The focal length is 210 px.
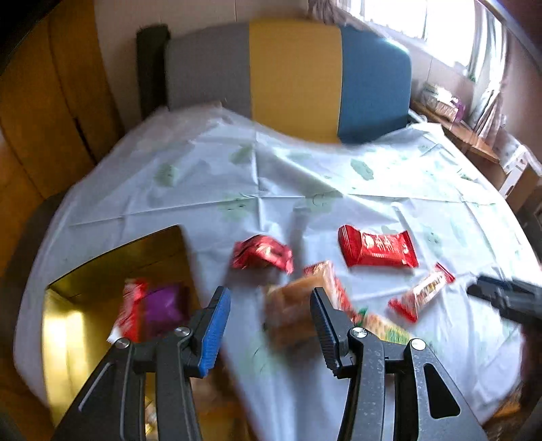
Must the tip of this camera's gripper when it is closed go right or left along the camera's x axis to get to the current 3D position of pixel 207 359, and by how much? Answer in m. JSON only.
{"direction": "left", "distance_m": 0.023}

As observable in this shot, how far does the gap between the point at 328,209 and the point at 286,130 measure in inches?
25.76

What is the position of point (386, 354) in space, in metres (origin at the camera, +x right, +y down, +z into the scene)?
(0.047, 0.047, 0.064)

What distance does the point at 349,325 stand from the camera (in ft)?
0.265

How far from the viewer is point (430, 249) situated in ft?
0.846

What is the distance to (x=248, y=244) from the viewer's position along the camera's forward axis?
238mm

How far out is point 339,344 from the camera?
2.74 inches

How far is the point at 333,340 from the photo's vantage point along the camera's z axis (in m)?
0.073

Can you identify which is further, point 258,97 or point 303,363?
point 258,97

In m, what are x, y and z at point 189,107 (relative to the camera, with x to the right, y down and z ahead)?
(-0.316, -0.512, 0.666)

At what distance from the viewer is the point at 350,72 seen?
0.604 meters

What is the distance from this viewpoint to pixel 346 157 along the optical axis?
0.391 meters

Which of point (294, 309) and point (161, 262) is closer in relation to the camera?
point (294, 309)

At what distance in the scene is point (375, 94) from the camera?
65.6 centimetres

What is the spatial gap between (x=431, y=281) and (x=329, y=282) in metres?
0.151

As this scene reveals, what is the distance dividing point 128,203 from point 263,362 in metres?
0.350

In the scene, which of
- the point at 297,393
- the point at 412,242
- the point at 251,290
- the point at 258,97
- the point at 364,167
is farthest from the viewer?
the point at 258,97

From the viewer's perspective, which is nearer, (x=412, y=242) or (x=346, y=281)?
(x=346, y=281)

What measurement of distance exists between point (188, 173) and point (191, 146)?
75 mm

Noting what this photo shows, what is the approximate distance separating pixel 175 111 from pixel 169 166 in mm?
486

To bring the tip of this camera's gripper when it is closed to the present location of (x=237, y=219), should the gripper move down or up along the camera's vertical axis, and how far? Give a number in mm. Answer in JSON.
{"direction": "up", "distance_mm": 58}

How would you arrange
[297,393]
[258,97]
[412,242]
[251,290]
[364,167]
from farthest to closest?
[258,97]
[364,167]
[412,242]
[251,290]
[297,393]

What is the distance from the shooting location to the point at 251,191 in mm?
318

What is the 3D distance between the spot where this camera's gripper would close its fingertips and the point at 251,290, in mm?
103

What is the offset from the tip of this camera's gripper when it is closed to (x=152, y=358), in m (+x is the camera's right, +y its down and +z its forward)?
(-0.043, 0.011, -0.071)

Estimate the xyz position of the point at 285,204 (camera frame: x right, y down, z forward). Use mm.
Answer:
(24, -48, 303)

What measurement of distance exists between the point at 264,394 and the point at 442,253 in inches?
12.97
